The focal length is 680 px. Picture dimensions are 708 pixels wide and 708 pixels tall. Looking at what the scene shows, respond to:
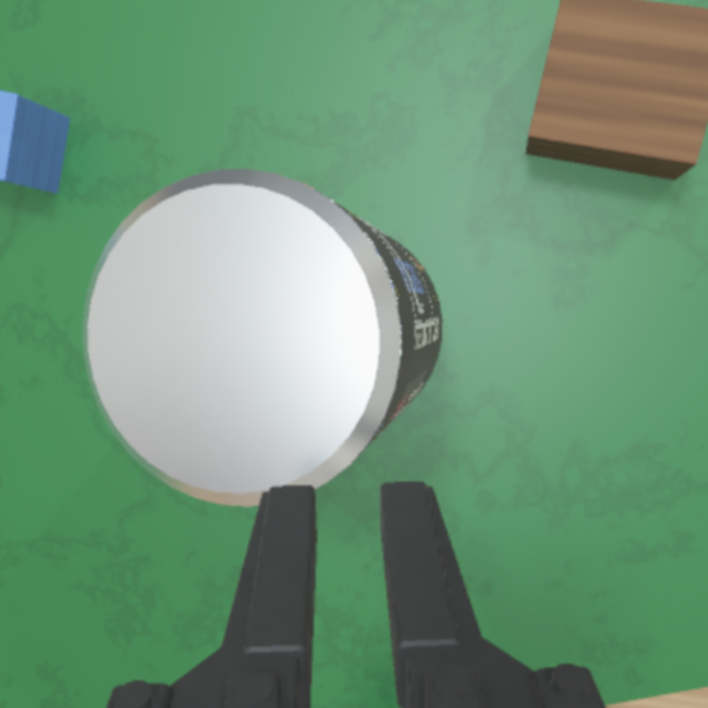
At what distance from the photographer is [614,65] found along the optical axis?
0.667 feet

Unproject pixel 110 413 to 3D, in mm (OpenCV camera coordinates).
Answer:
(-55, 13, 153)

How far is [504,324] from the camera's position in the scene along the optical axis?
24.0 cm

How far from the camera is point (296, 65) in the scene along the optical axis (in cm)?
25.0

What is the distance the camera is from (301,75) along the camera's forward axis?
0.250m

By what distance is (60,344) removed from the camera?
0.914ft

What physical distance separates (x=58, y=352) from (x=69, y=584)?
0.321ft

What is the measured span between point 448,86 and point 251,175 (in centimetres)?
12.3

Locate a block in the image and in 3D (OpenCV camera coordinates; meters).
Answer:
(629, 84), at (0.081, -0.080, 0.203)

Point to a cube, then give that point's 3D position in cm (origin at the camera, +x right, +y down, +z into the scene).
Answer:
(0, 136), at (-12.5, -7.7, 24.4)

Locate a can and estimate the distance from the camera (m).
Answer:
[253,335], 0.144 m

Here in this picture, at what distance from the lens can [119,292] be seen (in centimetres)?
15.0

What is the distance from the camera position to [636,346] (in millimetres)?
231

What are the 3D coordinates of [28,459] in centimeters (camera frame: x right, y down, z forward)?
(-13.6, 4.4, 28.6)

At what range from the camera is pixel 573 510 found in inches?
9.42
